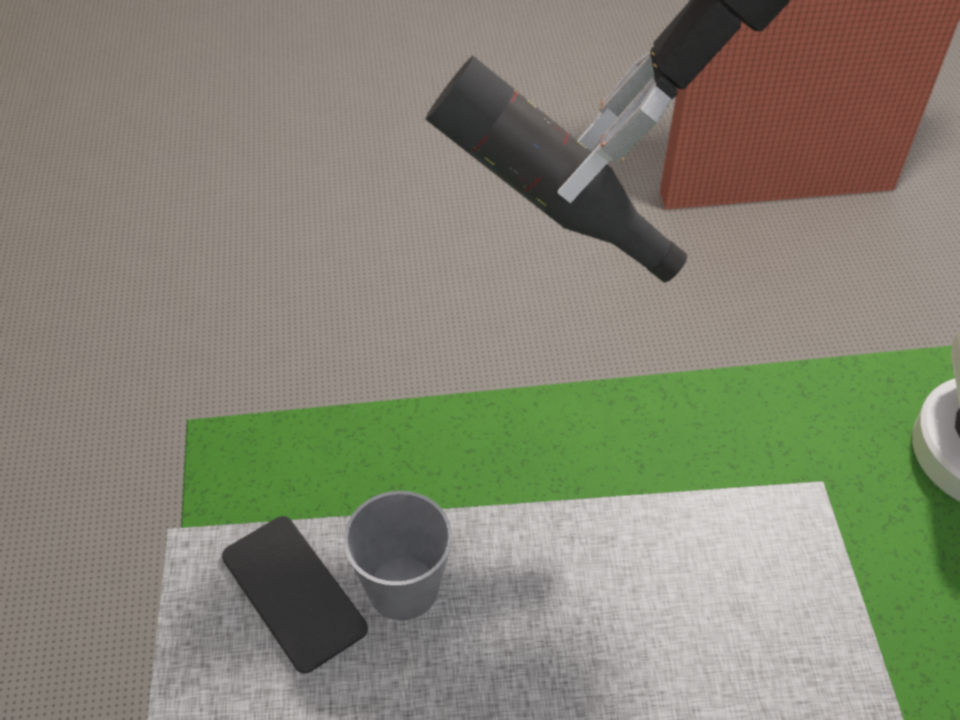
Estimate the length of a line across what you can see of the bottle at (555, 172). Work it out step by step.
Physical size ≈ 23.4 cm
Edges: (447, 86), (679, 271)
Size in pixels = √((679 − 447)² + (271 − 86)²) = 297 px
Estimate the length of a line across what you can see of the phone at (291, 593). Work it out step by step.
Physical size ≈ 6.7 cm
Edges: (260, 615), (327, 570)
Size in pixels = √((327 − 260)² + (615 − 570)²) = 81 px
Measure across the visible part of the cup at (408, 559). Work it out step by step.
Physical size ≈ 10.2 cm
Edges: (377, 496), (431, 605)
Size in pixels = √((431 − 377)² + (605 − 496)²) = 122 px
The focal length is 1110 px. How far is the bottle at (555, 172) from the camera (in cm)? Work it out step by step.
Distance = focal length × physical size ÷ size in pixels = 1110 × 23.4 ÷ 297 = 87.5 cm
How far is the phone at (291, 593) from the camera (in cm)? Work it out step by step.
Distance = focal length × physical size ÷ size in pixels = 1110 × 6.7 ÷ 81 = 91.8 cm
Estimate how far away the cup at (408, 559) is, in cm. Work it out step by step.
Distance = focal length × physical size ÷ size in pixels = 1110 × 10.2 ÷ 122 = 92.8 cm
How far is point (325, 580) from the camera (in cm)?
95.6
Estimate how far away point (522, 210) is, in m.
2.31
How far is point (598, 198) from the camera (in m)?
0.85
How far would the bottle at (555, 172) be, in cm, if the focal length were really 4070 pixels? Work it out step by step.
Distance = focal length × physical size ÷ size in pixels = 4070 × 23.4 ÷ 297 = 320.7 cm
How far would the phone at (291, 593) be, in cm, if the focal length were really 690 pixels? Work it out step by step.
Distance = focal length × physical size ÷ size in pixels = 690 × 6.7 ÷ 81 = 57.1 cm
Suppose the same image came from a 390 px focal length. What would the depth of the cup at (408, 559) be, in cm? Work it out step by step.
Distance = focal length × physical size ÷ size in pixels = 390 × 10.2 ÷ 122 = 32.6 cm
